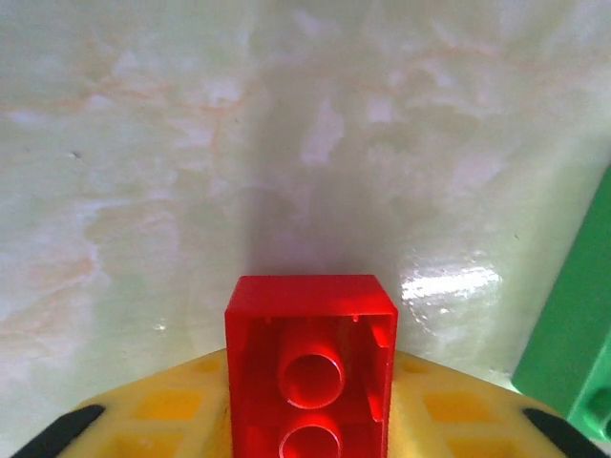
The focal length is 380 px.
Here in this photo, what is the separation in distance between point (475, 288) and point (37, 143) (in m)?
0.11

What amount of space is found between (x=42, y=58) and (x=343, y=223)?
0.241ft

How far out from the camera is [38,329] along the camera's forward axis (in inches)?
3.50

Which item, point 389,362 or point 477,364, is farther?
point 477,364

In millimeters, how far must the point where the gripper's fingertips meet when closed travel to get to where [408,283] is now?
30

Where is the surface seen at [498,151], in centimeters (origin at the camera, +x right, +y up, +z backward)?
(4.7, 1.9, -9.0)

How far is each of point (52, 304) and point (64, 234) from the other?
1.8cm

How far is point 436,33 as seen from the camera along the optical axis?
8.3cm

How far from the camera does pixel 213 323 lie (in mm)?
93

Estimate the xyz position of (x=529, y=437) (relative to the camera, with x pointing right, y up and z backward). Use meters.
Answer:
(0.033, -0.031, -0.055)

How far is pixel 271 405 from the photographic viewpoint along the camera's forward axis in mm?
77

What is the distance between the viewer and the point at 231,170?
0.09 meters

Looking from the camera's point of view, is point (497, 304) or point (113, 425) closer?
point (113, 425)

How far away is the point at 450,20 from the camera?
8.3 centimetres

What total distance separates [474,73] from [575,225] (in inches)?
1.88

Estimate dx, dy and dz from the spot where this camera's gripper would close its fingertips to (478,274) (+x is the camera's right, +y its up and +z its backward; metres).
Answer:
(0.044, 0.018, -0.001)

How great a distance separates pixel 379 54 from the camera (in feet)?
0.27

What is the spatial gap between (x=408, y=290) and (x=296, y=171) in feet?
0.14

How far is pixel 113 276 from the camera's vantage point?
0.289ft

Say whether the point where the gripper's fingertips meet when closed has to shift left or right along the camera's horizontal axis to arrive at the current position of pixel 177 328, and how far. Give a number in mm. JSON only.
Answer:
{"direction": "left", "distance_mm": 33}

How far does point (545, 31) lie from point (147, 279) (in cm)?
10.9

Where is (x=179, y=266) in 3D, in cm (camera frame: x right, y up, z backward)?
(-3.0, -0.9, -8.9)

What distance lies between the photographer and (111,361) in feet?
0.30
